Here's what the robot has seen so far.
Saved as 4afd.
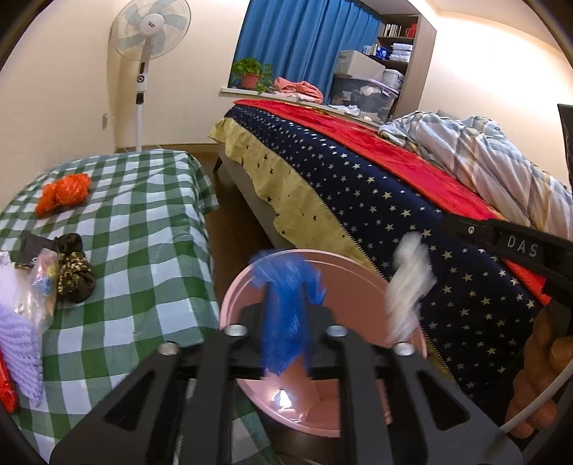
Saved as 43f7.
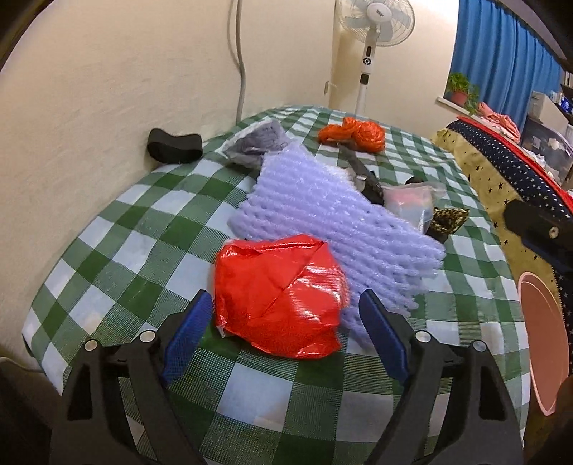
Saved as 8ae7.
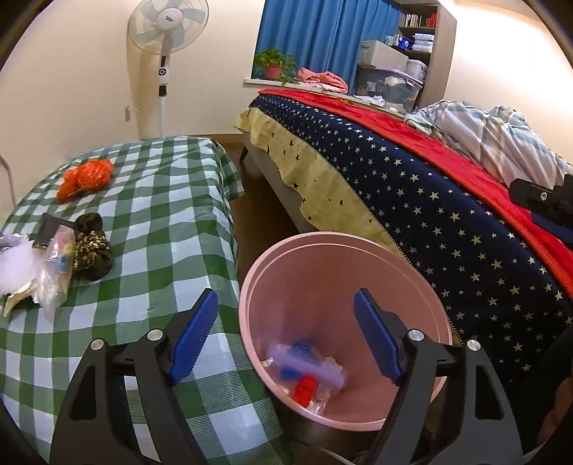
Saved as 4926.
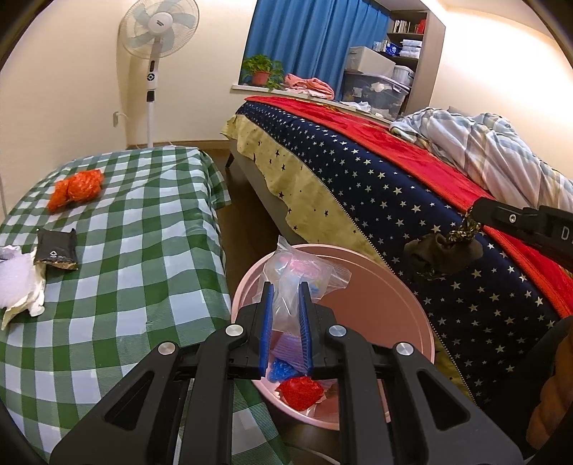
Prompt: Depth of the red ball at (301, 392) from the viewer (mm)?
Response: 336 millimetres

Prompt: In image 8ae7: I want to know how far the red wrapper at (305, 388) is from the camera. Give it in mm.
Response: 331 millimetres

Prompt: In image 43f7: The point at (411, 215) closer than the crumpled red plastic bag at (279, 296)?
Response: no

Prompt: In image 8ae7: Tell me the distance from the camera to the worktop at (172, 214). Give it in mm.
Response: 246 millimetres

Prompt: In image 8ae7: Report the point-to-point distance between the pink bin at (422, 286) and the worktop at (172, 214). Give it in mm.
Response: 339 millimetres

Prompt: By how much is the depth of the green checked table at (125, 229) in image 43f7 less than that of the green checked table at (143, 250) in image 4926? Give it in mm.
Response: 68 millimetres

